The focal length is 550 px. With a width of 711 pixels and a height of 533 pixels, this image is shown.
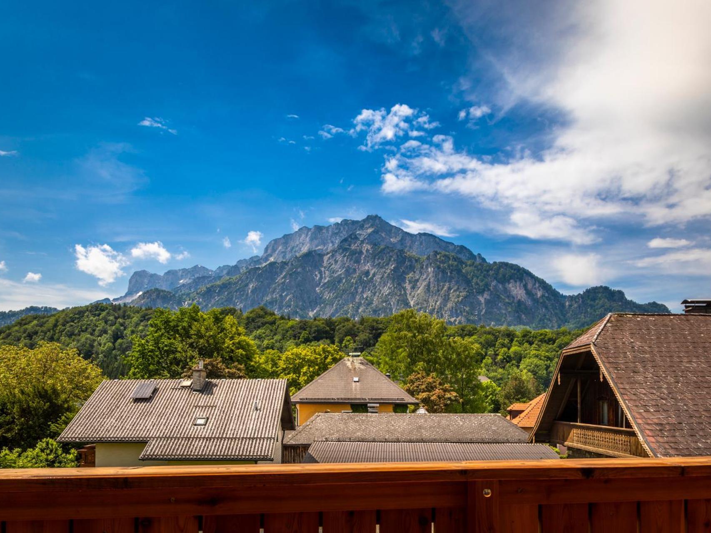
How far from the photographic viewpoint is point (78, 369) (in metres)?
34.6

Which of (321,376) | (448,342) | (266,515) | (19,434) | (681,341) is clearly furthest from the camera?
(448,342)

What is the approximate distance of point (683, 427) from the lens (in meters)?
12.0

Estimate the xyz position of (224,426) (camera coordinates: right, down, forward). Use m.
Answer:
(-5.23, 6.40, 21.76)

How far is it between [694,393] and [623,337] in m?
2.18

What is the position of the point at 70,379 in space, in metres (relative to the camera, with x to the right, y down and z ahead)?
(-17.64, 6.98, 33.53)

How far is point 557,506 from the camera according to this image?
2.07 meters

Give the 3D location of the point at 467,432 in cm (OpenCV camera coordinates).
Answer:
(472, 705, 2313)

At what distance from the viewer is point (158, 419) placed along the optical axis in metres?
22.3

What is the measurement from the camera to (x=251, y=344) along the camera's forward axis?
1725 inches

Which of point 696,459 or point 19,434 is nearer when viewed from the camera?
point 696,459

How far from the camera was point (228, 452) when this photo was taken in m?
20.1

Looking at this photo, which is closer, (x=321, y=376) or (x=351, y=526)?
(x=351, y=526)

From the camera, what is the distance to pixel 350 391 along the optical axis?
118ft

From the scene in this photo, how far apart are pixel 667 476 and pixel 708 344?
48.6 ft

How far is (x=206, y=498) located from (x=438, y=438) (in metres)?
22.0

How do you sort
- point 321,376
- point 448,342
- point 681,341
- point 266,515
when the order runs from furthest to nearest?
1. point 448,342
2. point 321,376
3. point 681,341
4. point 266,515

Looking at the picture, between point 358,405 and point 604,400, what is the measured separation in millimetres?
21162

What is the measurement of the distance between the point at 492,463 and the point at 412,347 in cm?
4702

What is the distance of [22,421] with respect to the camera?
87.9 feet

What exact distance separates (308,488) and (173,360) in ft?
135

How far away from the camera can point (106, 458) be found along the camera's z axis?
857 inches

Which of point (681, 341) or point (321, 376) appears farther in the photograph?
point (321, 376)
